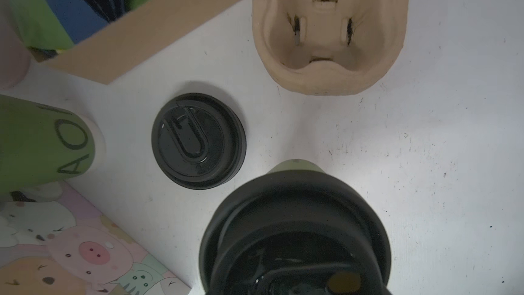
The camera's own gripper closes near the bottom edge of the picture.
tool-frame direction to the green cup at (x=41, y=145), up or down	up
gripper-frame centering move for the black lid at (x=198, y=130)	left by 8.3 cm; up by 3.8 cm
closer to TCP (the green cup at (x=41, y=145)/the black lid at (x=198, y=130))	the black lid
